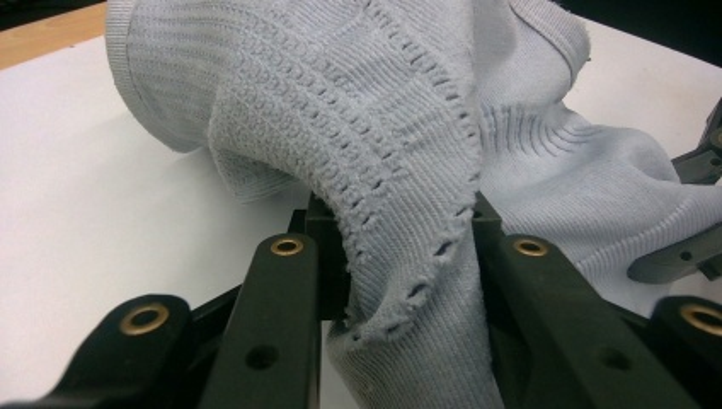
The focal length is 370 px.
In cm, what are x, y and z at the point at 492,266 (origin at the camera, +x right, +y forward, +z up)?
(2.7, 7.7, -1.3)

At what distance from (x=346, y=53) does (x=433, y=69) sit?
1.9cm

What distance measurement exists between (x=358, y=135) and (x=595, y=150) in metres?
0.082

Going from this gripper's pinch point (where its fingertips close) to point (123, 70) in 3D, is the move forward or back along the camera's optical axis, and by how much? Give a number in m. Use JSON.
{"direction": "forward", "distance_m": 0.023}

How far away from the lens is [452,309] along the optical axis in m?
0.077

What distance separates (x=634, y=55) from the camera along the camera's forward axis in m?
0.367

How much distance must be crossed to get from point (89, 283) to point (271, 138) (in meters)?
0.152

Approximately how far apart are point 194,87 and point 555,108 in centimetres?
11.4

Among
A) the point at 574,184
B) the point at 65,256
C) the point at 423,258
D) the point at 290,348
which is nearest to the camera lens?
the point at 290,348

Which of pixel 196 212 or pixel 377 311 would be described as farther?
pixel 196 212

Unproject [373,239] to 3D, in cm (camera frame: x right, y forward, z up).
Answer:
(0.3, 7.9, -0.7)

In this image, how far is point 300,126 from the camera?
8.2 centimetres

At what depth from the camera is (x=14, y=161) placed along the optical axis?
21.8cm

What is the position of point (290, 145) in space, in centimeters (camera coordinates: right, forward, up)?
(-1.6, 8.4, 1.3)

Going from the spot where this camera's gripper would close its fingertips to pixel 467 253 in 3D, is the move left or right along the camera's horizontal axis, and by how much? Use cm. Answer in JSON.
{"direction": "right", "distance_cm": 1.8}

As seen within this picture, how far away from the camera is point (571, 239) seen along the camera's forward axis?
10.4cm

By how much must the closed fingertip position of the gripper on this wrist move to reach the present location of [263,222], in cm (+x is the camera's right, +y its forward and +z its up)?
(-6.0, 10.0, -1.5)

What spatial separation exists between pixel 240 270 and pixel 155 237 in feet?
0.166

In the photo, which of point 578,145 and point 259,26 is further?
point 578,145

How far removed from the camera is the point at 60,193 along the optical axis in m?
0.207

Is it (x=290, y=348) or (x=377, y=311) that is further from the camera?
(x=377, y=311)

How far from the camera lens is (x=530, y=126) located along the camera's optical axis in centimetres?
11.5

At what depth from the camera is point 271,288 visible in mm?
64

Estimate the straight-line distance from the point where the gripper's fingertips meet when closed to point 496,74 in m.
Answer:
0.051

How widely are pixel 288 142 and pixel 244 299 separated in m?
0.038

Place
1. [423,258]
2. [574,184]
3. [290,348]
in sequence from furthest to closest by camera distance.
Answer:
[574,184]
[423,258]
[290,348]

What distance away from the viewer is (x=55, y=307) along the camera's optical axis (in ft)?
0.554
